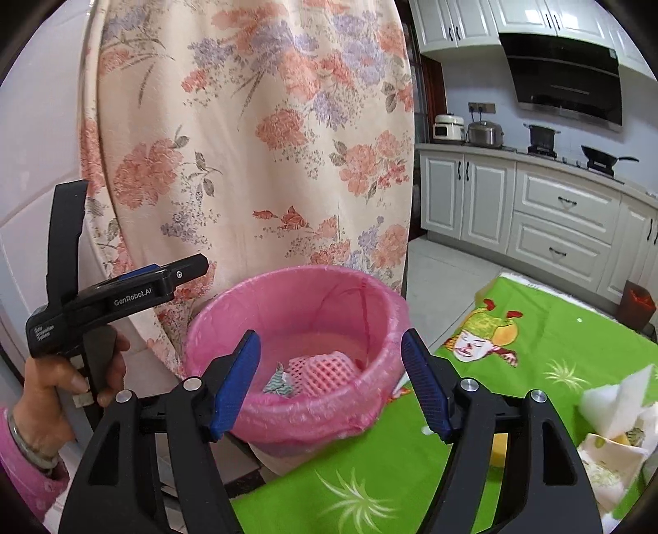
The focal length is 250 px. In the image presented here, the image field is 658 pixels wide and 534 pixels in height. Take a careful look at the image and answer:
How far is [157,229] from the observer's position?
11.73 inches

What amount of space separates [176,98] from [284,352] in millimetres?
439

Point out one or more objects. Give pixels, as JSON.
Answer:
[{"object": "green tablecloth", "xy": [555, 337]}]

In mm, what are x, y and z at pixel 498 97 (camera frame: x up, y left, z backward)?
(1396, -1350, -1333)

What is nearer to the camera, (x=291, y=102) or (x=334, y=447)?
(x=334, y=447)

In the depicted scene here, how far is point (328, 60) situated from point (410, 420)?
577mm

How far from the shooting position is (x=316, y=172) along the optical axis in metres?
0.403

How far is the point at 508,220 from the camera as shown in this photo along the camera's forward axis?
52.37 inches

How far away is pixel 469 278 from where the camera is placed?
1467 millimetres

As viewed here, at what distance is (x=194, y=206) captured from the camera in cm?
31.8

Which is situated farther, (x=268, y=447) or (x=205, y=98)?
(x=205, y=98)

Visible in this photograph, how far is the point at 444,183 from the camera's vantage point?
5.376 feet

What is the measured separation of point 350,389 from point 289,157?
345 millimetres

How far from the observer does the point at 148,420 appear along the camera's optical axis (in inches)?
2.27

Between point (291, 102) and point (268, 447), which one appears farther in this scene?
point (291, 102)

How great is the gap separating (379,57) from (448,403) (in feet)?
2.089

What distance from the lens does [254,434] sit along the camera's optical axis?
0.567ft

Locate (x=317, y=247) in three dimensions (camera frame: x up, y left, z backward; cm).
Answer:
(4.3, 2.4, -45.8)
